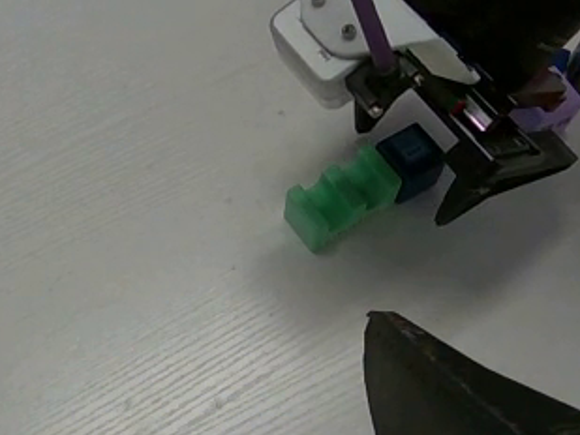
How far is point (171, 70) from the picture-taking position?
0.485 meters

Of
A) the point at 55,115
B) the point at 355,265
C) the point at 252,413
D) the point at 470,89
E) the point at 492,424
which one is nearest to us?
the point at 492,424

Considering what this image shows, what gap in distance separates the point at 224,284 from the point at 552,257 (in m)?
0.187

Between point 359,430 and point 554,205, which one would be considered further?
point 554,205

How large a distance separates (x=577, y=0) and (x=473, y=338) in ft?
0.590

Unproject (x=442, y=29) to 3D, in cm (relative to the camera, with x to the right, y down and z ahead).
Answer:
(6.8, -8.6, 35.4)

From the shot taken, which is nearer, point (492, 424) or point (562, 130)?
point (492, 424)

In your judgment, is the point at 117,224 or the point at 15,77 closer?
the point at 117,224

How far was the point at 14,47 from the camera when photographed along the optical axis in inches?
19.18

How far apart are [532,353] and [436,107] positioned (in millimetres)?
163

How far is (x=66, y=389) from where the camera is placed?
1.268 ft

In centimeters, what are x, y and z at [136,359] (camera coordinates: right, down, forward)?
(-8.5, 7.8, 39.7)

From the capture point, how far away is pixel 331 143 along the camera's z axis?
0.467 metres

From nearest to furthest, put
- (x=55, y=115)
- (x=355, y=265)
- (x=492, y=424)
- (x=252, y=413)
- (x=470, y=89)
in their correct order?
(x=492, y=424)
(x=470, y=89)
(x=252, y=413)
(x=355, y=265)
(x=55, y=115)

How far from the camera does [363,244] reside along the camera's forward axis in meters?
0.437

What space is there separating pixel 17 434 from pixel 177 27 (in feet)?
0.935

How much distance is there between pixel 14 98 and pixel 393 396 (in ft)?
1.337

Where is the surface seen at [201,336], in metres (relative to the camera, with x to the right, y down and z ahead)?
(-0.049, 0.066, 0.405)

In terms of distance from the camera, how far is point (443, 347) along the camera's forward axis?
12.2 centimetres

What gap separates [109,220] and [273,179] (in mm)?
102

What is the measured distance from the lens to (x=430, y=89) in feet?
1.056

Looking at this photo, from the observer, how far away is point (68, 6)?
505mm

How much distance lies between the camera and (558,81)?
37.7 cm
